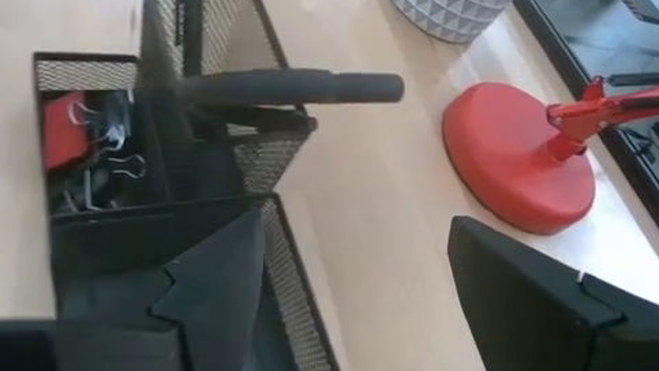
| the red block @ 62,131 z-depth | 22.6 cm |
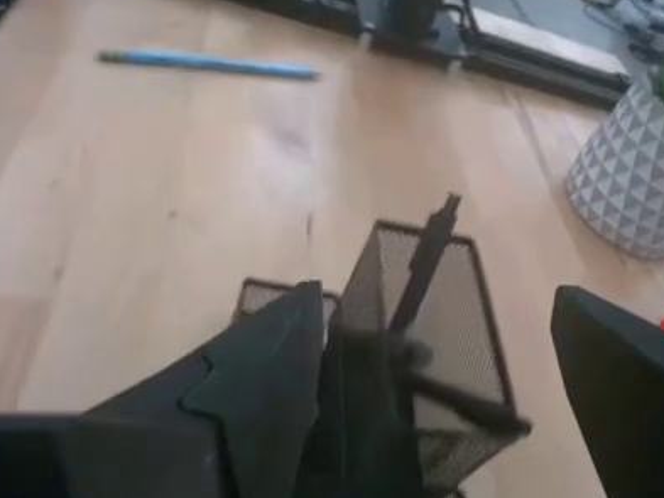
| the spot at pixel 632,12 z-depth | 371.8 cm |
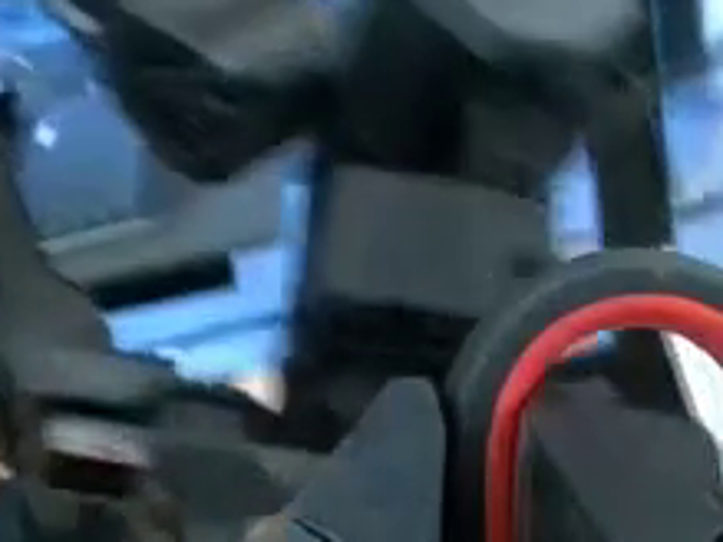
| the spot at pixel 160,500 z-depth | 27.5 cm |
